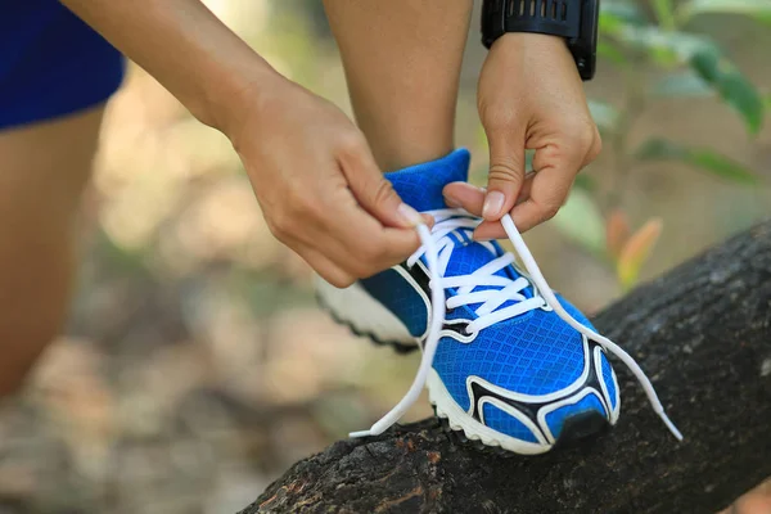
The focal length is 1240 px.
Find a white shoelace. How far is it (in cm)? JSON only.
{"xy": [488, 305], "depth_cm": 67.4}
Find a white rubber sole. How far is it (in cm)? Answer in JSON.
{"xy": [398, 333], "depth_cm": 77.2}
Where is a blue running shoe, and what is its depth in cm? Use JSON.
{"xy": [482, 332], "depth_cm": 66.7}
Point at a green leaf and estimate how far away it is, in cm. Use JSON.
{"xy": [697, 159], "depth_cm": 90.8}
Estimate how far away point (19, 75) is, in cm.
88.1
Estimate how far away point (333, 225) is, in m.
0.61
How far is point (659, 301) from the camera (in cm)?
76.1
